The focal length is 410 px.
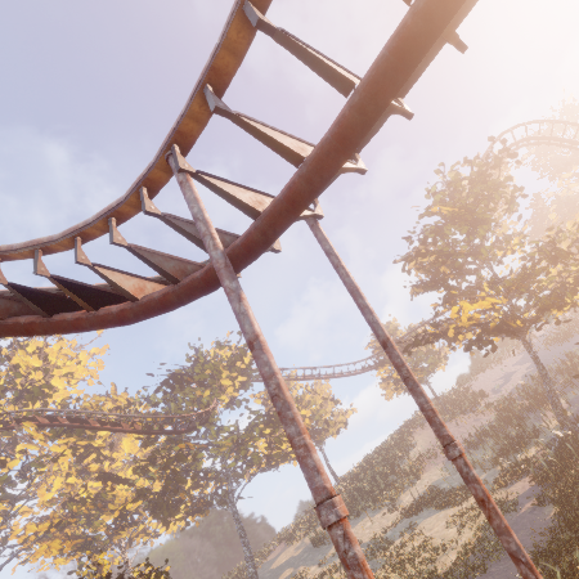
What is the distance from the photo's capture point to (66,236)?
19.2 feet

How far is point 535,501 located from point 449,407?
2850 cm

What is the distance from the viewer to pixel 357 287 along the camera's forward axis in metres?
5.37

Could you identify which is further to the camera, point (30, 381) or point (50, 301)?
point (30, 381)

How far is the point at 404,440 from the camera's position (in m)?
43.9

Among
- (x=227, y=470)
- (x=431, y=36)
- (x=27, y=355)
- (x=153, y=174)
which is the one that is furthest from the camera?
(x=27, y=355)

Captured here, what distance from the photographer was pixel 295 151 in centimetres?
439

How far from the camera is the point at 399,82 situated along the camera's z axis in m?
3.72

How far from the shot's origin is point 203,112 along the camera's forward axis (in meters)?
4.46

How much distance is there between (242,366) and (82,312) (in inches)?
1296

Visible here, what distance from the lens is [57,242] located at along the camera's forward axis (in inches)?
233

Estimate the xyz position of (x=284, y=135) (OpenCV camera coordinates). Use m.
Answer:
(-0.03, -1.68, 4.55)

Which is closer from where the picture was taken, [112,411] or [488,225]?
[488,225]

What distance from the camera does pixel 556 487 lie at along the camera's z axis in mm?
16512

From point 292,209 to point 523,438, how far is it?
27.6 meters

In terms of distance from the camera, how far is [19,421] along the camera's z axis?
3342 centimetres

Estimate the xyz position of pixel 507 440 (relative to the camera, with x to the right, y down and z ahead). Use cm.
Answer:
(1413, 977, 2523)

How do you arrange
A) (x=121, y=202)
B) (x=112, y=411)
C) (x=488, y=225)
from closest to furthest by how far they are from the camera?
(x=121, y=202)
(x=488, y=225)
(x=112, y=411)

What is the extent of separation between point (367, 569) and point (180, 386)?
3488 centimetres

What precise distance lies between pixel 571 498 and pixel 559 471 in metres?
3.53

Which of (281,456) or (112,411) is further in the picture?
(112,411)

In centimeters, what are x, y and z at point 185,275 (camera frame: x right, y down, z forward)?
(-146, -19, 609)

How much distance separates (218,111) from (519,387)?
38.6m
